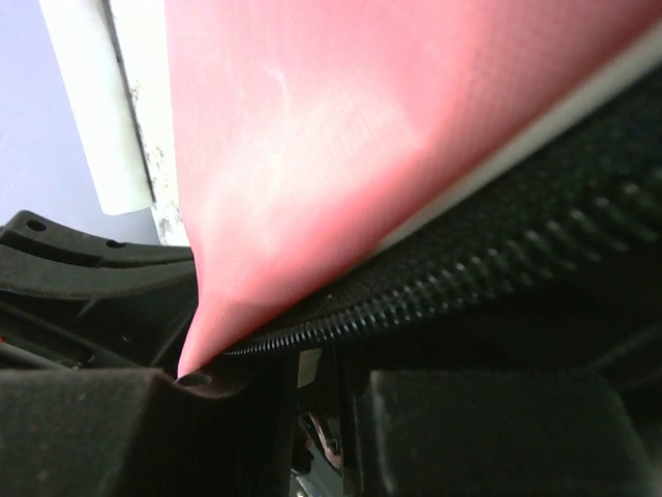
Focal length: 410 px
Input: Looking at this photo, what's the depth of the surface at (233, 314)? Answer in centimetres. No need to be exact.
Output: It's 9cm away.
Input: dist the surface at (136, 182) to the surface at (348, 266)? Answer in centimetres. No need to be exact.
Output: approx 56cm
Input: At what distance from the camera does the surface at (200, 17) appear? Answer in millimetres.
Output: That's 110mm.
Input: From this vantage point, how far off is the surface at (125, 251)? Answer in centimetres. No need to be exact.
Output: 19cm from the camera.
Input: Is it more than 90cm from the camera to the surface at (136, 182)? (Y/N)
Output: N.
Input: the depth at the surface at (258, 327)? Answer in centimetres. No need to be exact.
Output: Approximately 9cm.
